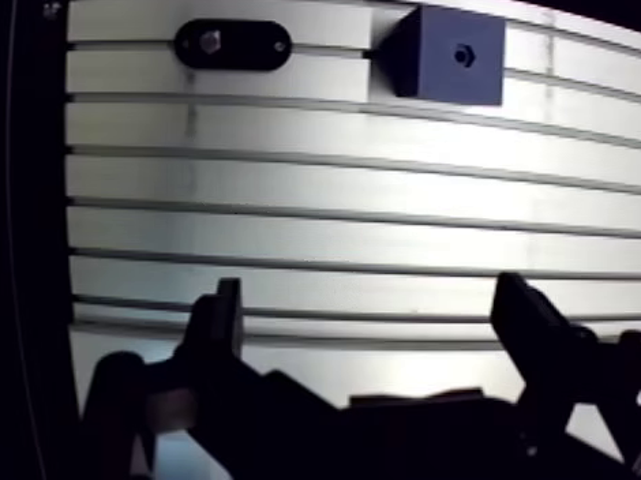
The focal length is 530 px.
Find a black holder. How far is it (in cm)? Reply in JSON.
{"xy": [261, 48], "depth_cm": 43.9}
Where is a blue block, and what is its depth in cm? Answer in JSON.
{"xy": [433, 70], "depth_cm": 38.6}
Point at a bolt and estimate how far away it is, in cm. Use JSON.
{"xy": [209, 44], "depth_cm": 43.3}
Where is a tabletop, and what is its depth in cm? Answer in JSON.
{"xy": [385, 227], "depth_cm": 48.6}
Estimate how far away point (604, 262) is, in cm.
49.5
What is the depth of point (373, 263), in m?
0.497
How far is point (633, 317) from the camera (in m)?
0.509
